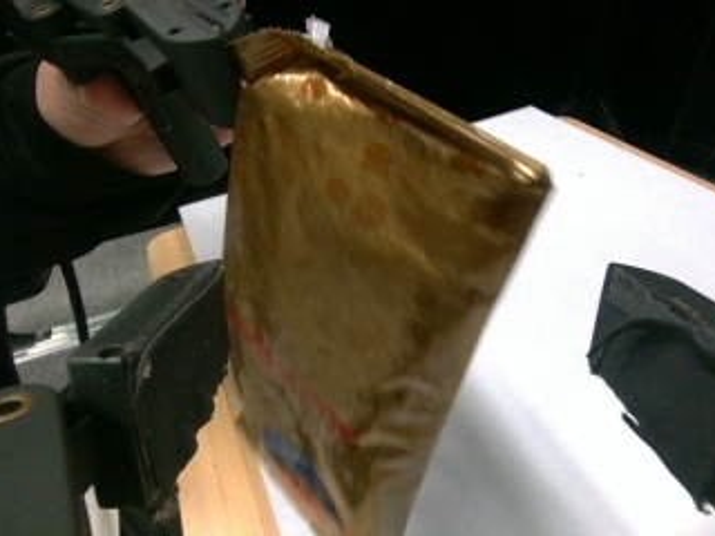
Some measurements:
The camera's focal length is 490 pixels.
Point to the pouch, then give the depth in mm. x=358, y=291, 91 mm
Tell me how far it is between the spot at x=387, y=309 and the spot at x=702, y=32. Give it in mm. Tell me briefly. Estimated: 1629 mm.
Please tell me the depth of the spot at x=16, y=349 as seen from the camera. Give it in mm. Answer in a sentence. It's 1366 mm away.
